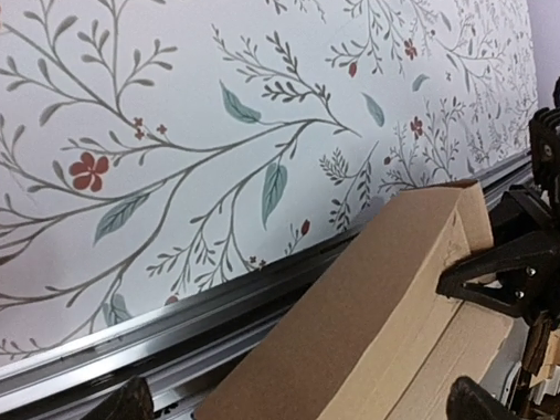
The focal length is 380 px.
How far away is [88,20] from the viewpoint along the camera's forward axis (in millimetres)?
125

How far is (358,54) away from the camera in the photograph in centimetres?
22.6

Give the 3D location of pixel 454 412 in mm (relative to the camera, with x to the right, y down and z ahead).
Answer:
(43, 51, 78)

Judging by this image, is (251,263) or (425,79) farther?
(425,79)

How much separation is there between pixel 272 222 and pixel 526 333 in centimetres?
79.6

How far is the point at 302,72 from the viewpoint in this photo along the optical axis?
7.79 inches

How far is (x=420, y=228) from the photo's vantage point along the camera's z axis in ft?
0.624

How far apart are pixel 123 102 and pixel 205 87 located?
40 millimetres

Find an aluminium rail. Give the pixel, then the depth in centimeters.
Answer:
(116,336), 15.5 centimeters

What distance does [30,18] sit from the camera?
0.359 ft

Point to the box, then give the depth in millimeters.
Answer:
(369, 359), 148 millimeters

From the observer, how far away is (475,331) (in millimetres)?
223

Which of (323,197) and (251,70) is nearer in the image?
(251,70)

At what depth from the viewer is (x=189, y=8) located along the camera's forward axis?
15.1cm

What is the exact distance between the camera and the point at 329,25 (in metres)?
0.207

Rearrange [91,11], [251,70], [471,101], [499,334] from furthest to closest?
[471,101]
[499,334]
[251,70]
[91,11]

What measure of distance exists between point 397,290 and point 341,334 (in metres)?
0.033

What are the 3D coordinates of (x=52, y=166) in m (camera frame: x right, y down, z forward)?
(-0.087, -0.016, 0.125)

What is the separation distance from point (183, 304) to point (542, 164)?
0.223m
